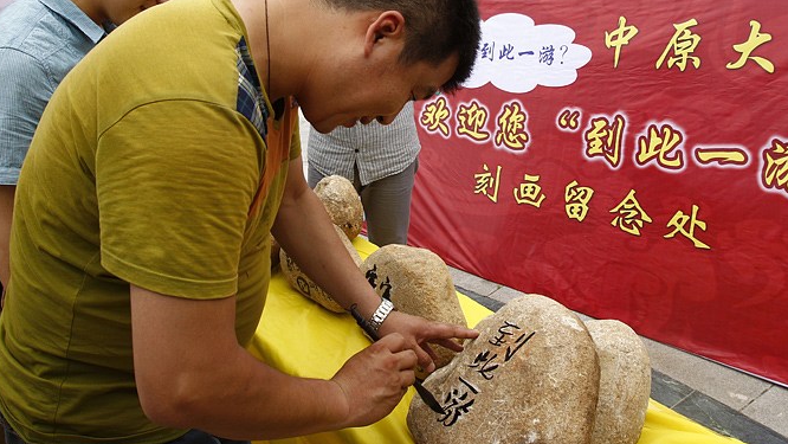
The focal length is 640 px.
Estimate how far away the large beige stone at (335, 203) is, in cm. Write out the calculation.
Endpoints: (325, 176), (360, 233)
Real size ≈ 23.7 cm
Size in the image = √((360 - 325)² + (233 - 176)²) = 67 px
Depth = focal length · real size / size in the image = 640 · 23.7 / 67 = 226.4 cm
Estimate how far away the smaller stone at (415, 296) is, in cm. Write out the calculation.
Endpoints: (369, 255), (452, 357)
Real size ≈ 36.1 cm
Size in the image = √((452 - 369)² + (357 - 255)²) = 132 px
Depth = focal length · real size / size in the image = 640 · 36.1 / 132 = 175.0 cm
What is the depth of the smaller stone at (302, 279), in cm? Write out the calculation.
Endpoints: (334, 224), (339, 314)
Real size ≈ 28.9 cm
Size in the image = √((339 - 334)² + (314 - 224)²) = 90 px
Depth = focal length · real size / size in the image = 640 · 28.9 / 90 = 205.5 cm
